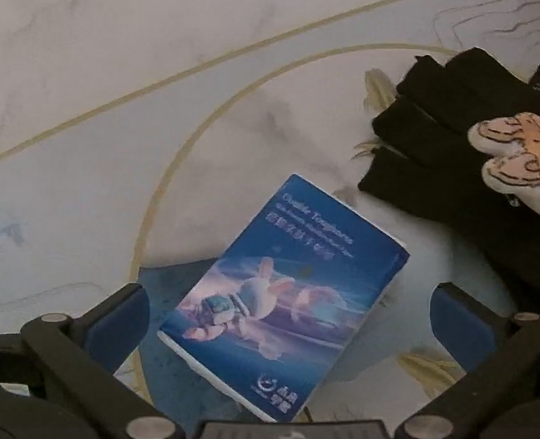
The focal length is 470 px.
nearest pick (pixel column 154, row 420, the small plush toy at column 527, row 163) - pixel column 154, row 420
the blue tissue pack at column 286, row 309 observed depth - 151 millimetres
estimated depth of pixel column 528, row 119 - 169 millimetres
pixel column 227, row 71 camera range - 225 millimetres
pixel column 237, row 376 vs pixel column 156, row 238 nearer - pixel column 237, row 376
